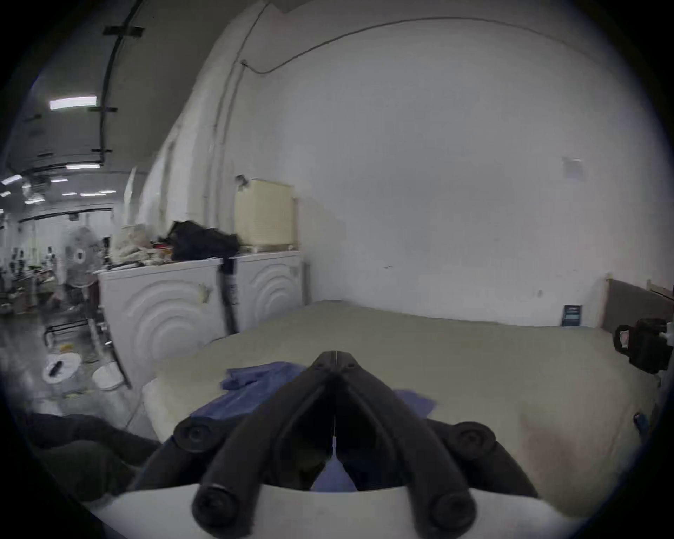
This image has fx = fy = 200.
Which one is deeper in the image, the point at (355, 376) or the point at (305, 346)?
the point at (305, 346)
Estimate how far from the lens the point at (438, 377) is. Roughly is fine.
~0.5 m
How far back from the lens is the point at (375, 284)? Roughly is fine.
~1.3 m
